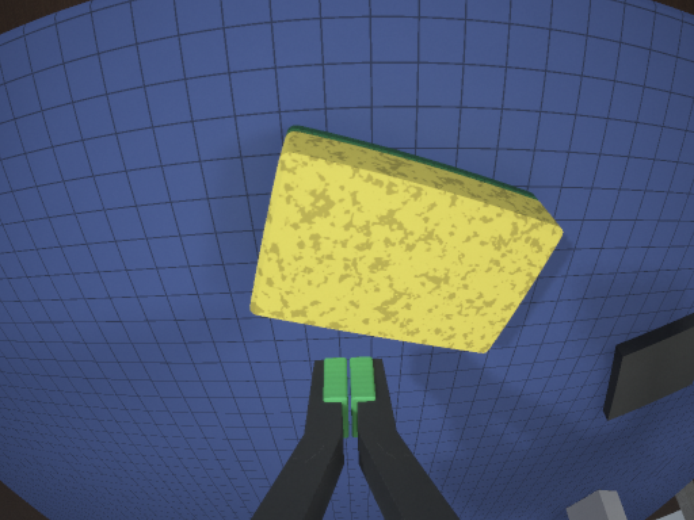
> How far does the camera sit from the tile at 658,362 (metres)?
about 0.215 metres
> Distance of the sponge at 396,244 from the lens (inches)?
about 5.3 inches
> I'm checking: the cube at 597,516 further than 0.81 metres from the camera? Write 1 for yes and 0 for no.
0
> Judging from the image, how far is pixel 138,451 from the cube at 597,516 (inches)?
about 17.9 inches
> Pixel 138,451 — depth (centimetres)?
about 26.7 centimetres
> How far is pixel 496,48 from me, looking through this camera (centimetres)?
about 12.5 centimetres
